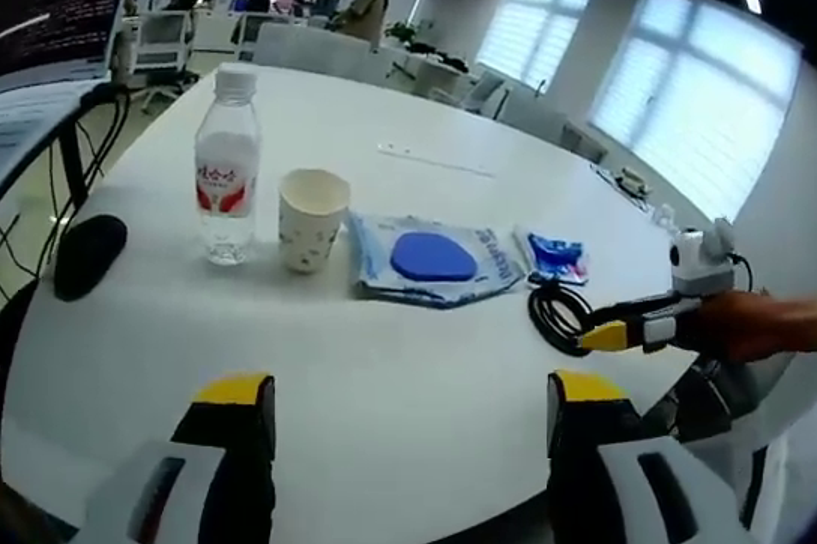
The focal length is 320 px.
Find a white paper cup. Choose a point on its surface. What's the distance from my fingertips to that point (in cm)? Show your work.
Where the fingertips would meet: at (405, 363), depth ≈ 12.4 cm
White paper cup: at (314, 196), depth ≈ 26.3 cm
Ahead = object depth - fingertip depth = 26.3 - 12.4 = 13.9 cm
Right of the fingertips ≈ -8.1 cm
Down from the fingertips ≈ -8.8 cm
Straight-line distance = √(ahead² + right² + down²) = √(13.9² + (-8.1)² + (-8.8)²) = 18.3 cm
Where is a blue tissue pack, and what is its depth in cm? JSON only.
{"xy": [424, 263], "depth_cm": 34.6}
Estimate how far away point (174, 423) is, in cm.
14.0
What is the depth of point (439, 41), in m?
5.00
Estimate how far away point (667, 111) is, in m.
1.89
